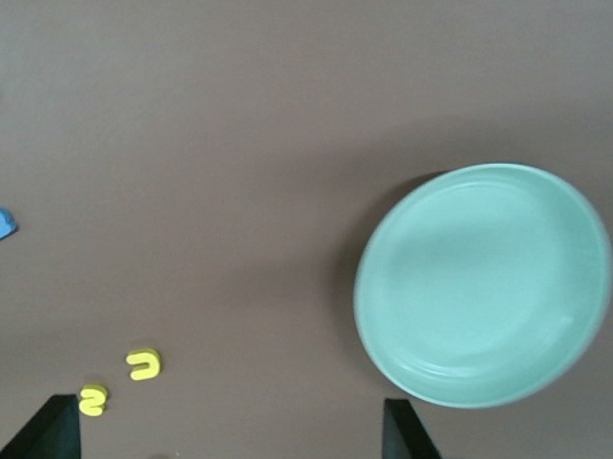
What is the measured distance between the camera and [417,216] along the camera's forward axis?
0.41 m

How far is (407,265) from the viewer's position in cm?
41.5

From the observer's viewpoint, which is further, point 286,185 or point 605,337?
point 605,337

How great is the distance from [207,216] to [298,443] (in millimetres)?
215

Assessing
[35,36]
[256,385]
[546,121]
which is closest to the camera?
[35,36]

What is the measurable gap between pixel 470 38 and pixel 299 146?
0.480 feet

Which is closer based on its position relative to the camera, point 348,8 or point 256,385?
point 348,8

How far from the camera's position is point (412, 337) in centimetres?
43.0

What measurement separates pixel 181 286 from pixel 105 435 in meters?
0.15

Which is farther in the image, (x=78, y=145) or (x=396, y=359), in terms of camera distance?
(x=396, y=359)

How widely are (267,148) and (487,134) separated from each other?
167mm

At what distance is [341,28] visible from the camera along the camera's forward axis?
37.1 cm

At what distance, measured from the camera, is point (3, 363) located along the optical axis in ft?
1.33

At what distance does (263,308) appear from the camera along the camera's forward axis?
41.7 cm

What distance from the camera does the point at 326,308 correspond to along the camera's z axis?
423mm

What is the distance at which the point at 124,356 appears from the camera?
41.5 centimetres

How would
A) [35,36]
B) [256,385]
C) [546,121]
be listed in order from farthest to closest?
[256,385], [546,121], [35,36]

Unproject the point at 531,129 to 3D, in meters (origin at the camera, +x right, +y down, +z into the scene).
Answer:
(0.171, -0.076, 0.404)

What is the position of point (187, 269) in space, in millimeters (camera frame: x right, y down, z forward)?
(-94, 31, 403)

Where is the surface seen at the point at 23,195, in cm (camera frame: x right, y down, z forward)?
(-21.3, -2.6, 37.5)

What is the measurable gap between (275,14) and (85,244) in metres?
0.22

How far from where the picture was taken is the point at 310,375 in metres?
0.44

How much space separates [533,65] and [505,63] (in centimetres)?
2.2
